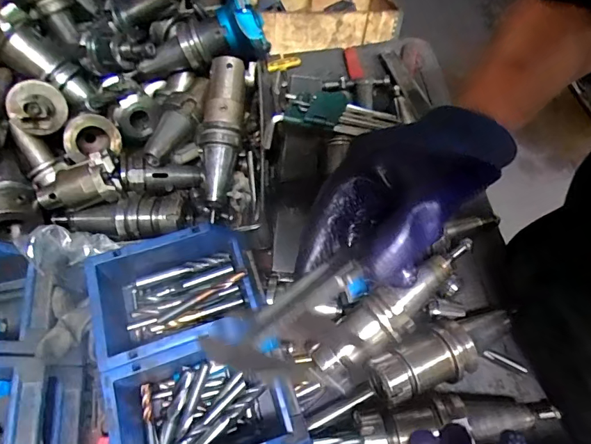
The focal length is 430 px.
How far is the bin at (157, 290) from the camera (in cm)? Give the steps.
Opposite edges: (92, 318), (252, 269)
True span: about 16.2 cm
Span in pixels = sqrt((252 - 92)^2 + (318 - 269)^2) = 167 px
Depth = focal length * true span / span in pixels = 430 * 16.2 / 167 = 41.7 cm
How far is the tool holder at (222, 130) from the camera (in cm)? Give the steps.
Opposite edges: (230, 56), (211, 203)
True span: about 18.1 cm
Span in pixels = sqrt((230 - 211)^2 + (203 - 56)^2) = 148 px
Depth = focal length * true span / span in pixels = 430 * 18.1 / 148 = 52.6 cm
